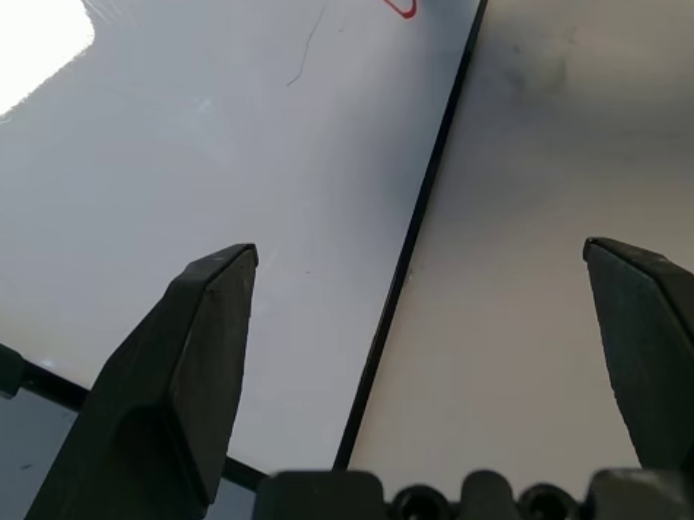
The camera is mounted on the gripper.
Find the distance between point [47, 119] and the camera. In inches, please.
3.2 in
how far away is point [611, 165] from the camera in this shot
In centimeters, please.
13.0 cm
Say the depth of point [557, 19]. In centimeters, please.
16.0 cm
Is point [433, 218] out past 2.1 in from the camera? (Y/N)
Y
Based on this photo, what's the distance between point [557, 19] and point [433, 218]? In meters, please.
0.082 m
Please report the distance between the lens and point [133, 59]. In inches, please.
3.6 in
